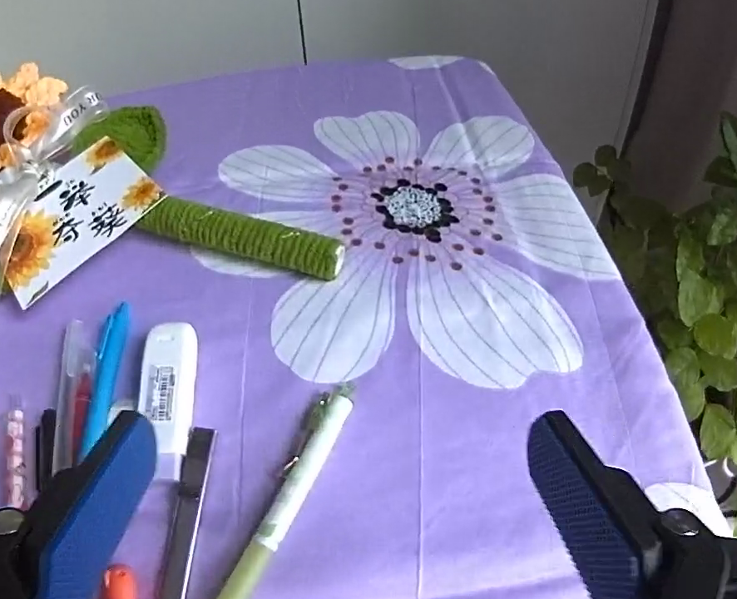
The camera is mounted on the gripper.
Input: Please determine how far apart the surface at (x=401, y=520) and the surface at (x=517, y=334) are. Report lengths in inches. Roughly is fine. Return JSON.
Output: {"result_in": 4}
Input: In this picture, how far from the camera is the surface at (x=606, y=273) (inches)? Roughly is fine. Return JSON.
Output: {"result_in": 11}
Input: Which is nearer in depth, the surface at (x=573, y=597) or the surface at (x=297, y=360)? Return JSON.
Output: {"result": "surface at (x=573, y=597)"}
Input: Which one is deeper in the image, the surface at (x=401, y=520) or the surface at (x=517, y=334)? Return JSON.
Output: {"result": "surface at (x=517, y=334)"}
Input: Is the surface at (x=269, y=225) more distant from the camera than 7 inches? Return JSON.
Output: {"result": true}
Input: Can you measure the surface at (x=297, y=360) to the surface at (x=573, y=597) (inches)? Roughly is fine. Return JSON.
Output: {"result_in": 6}
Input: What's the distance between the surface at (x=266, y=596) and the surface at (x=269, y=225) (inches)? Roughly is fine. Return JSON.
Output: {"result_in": 7}
